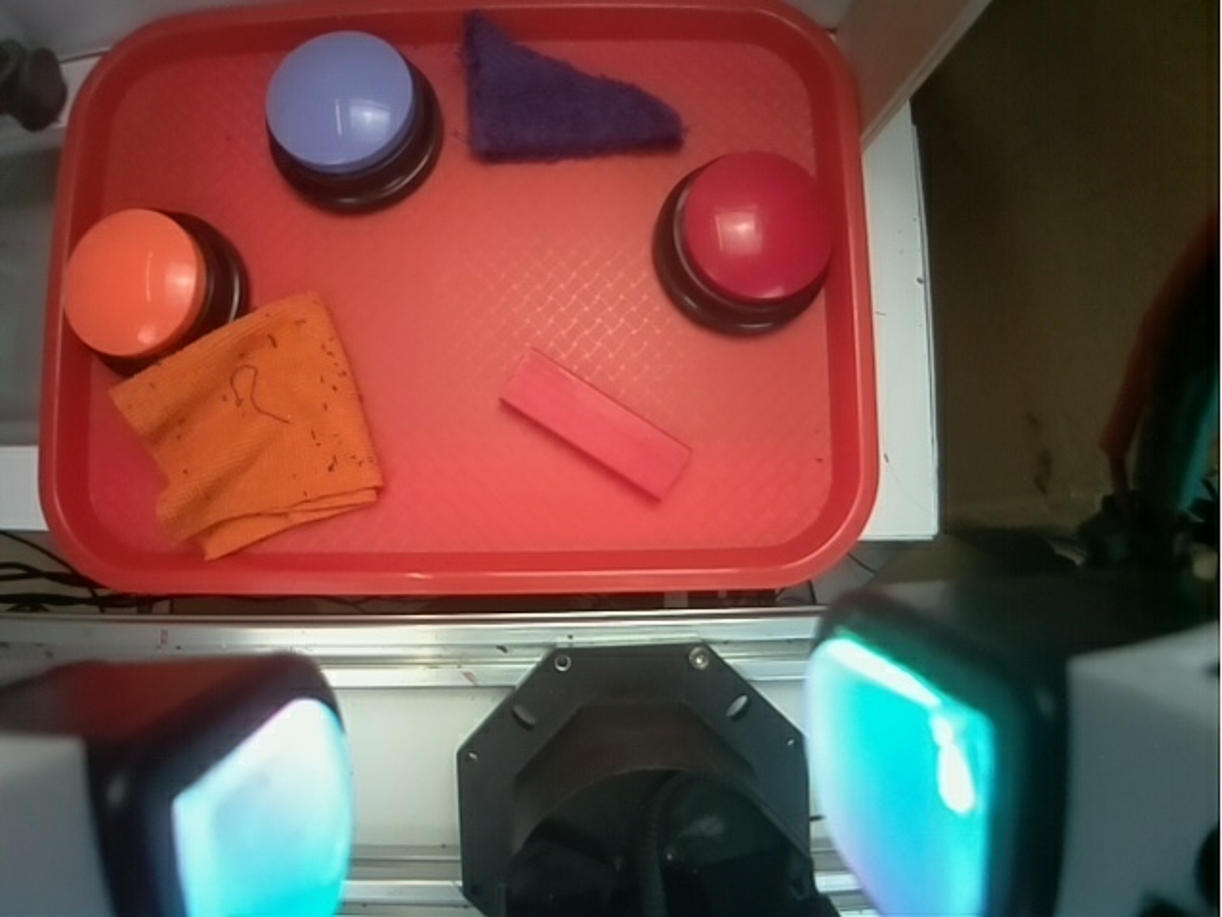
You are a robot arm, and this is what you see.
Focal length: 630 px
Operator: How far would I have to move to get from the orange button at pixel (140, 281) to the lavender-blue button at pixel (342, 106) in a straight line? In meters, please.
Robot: The direct distance between the orange button at pixel (140, 281) and the lavender-blue button at pixel (342, 106) works out to 0.117 meters.
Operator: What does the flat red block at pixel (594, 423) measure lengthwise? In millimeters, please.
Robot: End to end, the flat red block at pixel (594, 423) spans about 90 millimeters.
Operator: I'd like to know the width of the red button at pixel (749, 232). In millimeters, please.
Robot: To fit around the red button at pixel (749, 232), the fingers should spread 73 millimeters.
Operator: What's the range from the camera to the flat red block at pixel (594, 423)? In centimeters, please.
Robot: Relative to the camera, the flat red block at pixel (594, 423) sits at a depth of 29.2 centimeters.
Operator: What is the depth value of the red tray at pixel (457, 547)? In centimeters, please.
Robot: The red tray at pixel (457, 547) appears at a camera distance of 29.8 centimeters.
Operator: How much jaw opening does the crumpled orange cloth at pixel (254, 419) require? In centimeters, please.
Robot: The real width of the crumpled orange cloth at pixel (254, 419) is roughly 9.7 centimeters.
